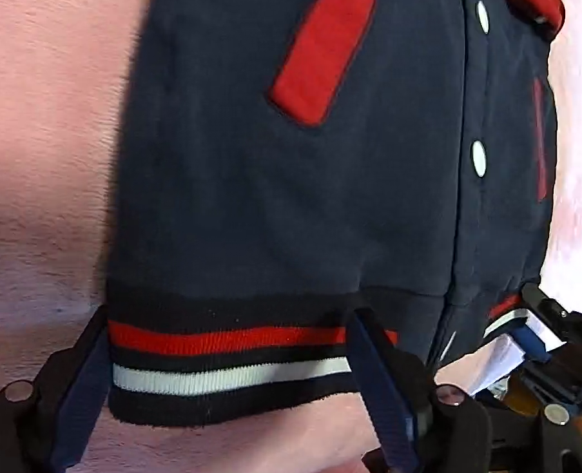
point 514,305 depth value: 27cm
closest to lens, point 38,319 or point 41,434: point 41,434
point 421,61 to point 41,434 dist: 17cm
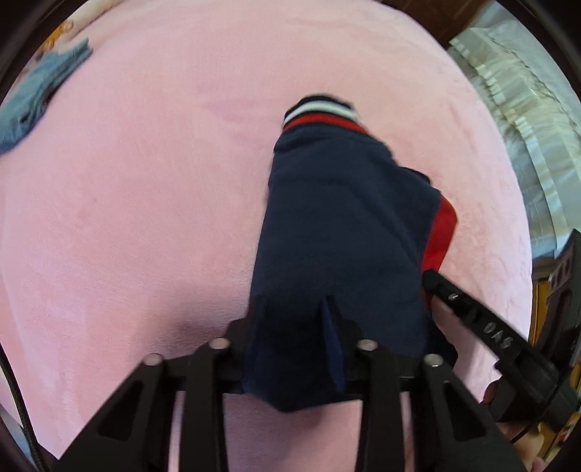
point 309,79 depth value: 16cm
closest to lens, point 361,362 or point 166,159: point 361,362
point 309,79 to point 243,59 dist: 7cm
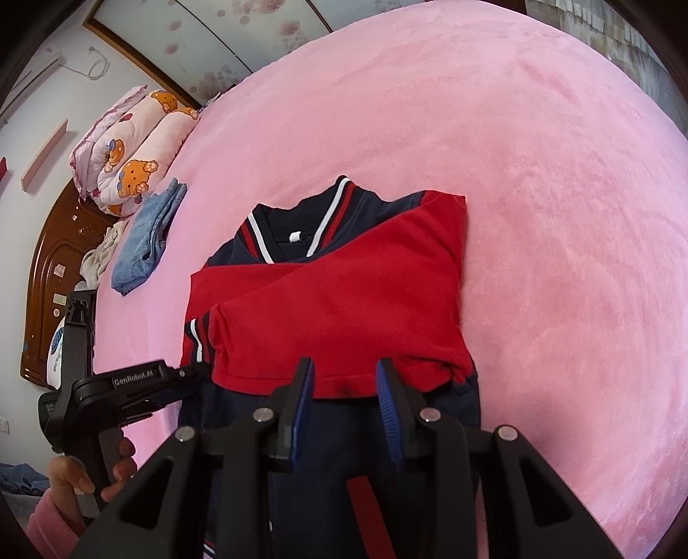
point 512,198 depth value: 16cm
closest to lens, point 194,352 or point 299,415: point 299,415
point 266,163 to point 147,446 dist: 48cm
